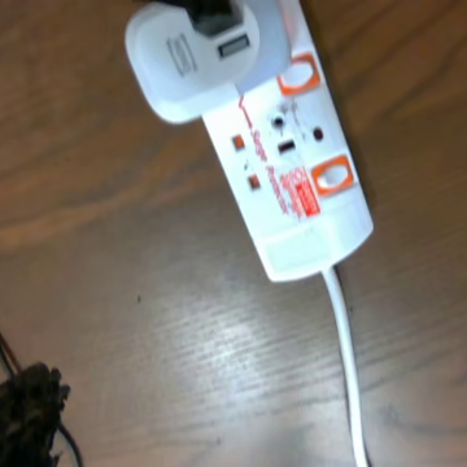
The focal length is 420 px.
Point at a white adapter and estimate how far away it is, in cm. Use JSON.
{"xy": [196, 70], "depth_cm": 17.7}
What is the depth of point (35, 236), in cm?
26.8
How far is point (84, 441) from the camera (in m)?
0.311
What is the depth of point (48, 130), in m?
0.248
